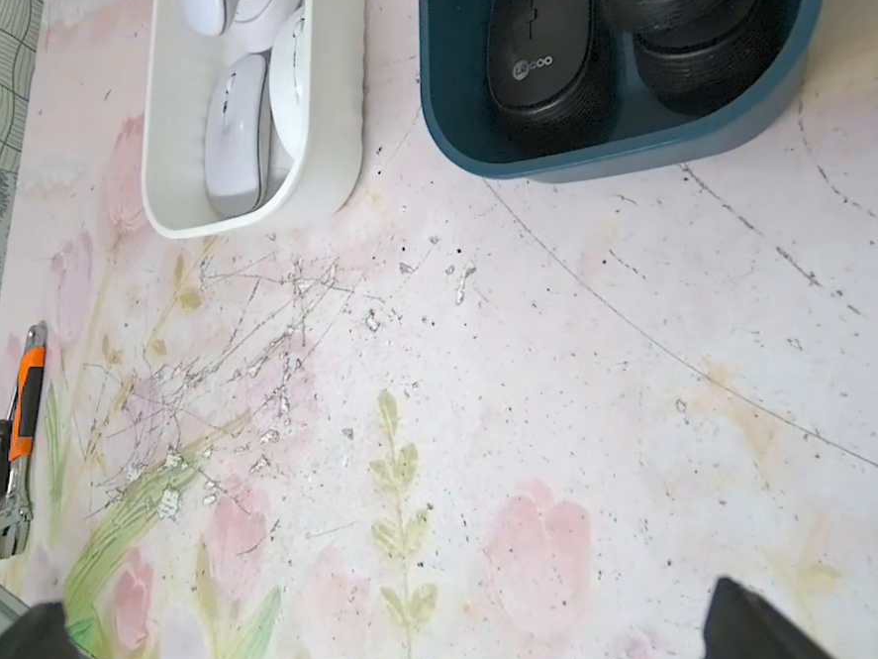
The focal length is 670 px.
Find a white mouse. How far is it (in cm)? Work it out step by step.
Position in the image: (240, 108)
Endpoints: (238, 60), (238, 215)
Apparent span = 215 − 60 = 155 px
Actual span ≈ 10.5 cm
Depth = focal length × actual span / apparent span = 670 × 10.5 / 155 = 45.4 cm
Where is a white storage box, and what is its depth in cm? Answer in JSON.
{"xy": [332, 125], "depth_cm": 40.1}
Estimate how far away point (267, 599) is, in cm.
42.6
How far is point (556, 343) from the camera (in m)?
0.330
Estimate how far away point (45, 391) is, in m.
0.641
